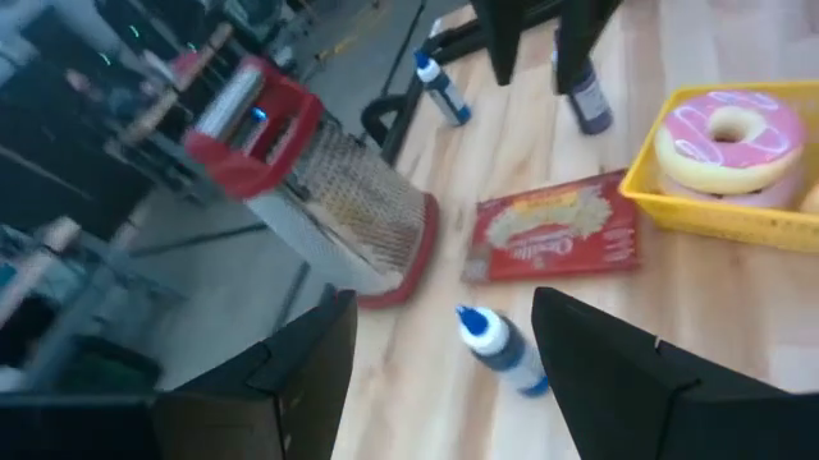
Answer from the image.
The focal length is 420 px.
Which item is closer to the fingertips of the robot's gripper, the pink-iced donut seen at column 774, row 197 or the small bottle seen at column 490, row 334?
small bottle
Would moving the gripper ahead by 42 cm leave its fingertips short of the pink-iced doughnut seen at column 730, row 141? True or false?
False.
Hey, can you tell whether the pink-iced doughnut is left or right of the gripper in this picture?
right
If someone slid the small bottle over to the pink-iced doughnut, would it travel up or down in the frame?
up
